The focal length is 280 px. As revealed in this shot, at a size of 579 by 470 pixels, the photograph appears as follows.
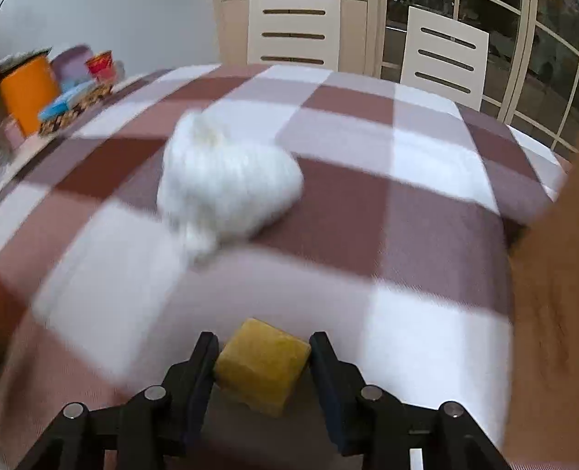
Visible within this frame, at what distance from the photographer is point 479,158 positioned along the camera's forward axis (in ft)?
0.82

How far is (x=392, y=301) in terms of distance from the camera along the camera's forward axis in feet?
0.47

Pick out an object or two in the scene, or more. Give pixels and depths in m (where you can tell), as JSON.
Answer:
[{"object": "yellow sponge block", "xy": [263, 367], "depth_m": 0.093}, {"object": "orange container", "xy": [26, 90]}]

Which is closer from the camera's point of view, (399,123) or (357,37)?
(399,123)

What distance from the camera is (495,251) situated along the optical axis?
16.5cm

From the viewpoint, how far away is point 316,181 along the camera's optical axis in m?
0.21

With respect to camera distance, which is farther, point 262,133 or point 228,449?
point 262,133

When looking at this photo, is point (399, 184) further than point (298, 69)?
No

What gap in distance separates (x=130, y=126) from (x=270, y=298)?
0.965 ft

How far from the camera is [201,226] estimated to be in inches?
5.64

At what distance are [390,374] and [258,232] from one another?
112 millimetres

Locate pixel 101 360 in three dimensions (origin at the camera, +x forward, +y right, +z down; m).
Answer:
(0.114, -0.099, 0.065)

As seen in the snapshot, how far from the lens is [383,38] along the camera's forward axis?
0.95 m

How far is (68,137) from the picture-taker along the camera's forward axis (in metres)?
0.30

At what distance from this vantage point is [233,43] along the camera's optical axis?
0.95 m

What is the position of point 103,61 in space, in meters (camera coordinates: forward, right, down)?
(0.427, -0.386, -0.397)

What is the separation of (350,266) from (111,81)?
61.7 cm

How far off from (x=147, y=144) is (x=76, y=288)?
0.17 metres
